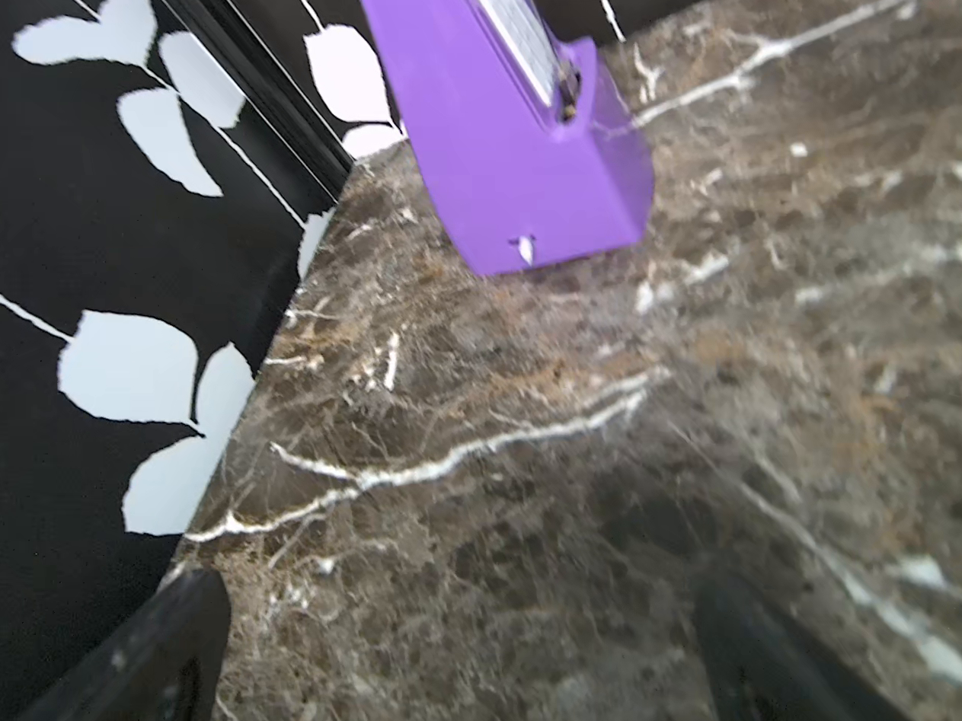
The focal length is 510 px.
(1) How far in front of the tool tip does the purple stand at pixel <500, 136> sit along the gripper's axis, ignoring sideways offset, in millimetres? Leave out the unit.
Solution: 193
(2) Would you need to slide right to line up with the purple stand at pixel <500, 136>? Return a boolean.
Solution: true
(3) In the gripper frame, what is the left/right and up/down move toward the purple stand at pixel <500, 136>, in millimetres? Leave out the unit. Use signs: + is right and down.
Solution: (20, -43)
